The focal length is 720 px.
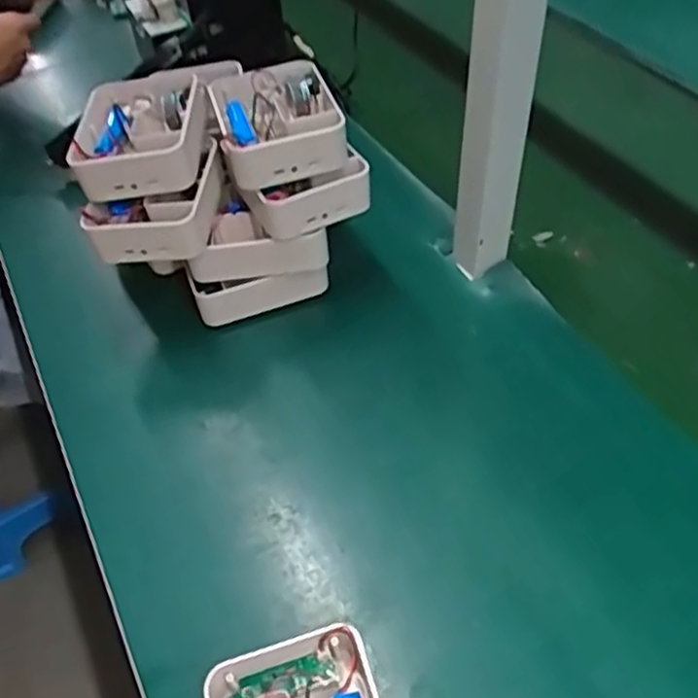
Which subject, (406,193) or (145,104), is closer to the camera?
(145,104)

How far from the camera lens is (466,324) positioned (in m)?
0.655

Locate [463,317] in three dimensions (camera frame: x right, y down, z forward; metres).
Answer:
(0.105, -0.029, 0.664)

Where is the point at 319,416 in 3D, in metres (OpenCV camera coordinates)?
(-0.025, 0.058, 0.616)

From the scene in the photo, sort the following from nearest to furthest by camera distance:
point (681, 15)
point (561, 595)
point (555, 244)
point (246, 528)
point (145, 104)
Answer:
point (561, 595)
point (246, 528)
point (145, 104)
point (555, 244)
point (681, 15)

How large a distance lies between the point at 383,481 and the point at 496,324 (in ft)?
0.613

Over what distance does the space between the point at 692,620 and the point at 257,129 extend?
0.497m

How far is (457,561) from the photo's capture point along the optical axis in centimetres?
51.7

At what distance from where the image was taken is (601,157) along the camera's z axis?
803 millimetres

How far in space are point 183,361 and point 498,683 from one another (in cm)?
39.8

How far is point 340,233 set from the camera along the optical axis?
0.653 meters

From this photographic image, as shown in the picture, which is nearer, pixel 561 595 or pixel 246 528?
pixel 561 595

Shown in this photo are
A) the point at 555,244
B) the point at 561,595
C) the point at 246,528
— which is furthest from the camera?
the point at 555,244

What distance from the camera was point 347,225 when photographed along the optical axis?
0.649 meters

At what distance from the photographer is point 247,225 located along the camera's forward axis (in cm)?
69.5

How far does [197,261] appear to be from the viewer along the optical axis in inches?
24.65

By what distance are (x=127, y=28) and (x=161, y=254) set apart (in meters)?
0.669

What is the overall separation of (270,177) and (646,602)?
424 mm

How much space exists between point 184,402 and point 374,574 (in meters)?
0.255

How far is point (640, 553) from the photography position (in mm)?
508

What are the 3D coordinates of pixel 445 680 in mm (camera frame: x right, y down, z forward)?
(63, 215, 469)

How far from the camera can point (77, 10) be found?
43.86 inches

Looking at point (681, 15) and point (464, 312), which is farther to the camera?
point (681, 15)
